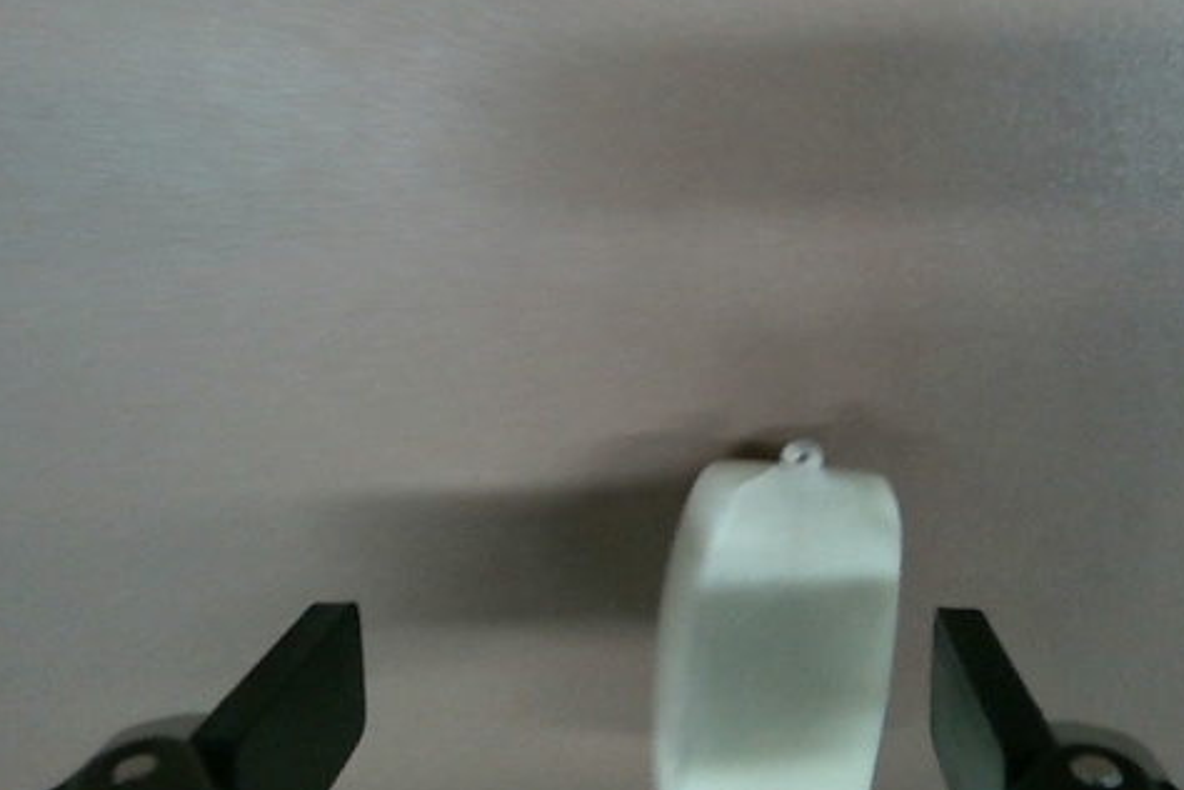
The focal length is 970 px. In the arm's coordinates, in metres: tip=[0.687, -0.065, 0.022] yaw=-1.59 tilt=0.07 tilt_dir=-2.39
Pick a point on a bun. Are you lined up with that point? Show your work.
Bun: at (785, 666)
Spot straight below the gripper: (647, 642)
Error right in the picture ~ 0.024 m
Error up in the picture ~ 0.000 m
Picture right, in the arm's axes = (cos(yaw), sin(yaw)) = (cos(-1.59), sin(-1.59)) = (-0.019, -1.000)
Picture up, in the arm's axes = (-sin(yaw), cos(yaw)) = (1.000, -0.019)
Move = error right * picture right + error up * picture up = 0.024 * (-0.019, -1.000) + 0.000 * (1.000, -0.019) = (0.000, -0.024) m
Target = tip + move = (0.687, -0.065) + (0.000, -0.024) = (0.687, -0.089) m
Length of the move = sqrt(0.000**2 + (-0.024)**2) = 0.024 m
Lined up (within 0.02 m)? 0.024 >= 0.02, so no
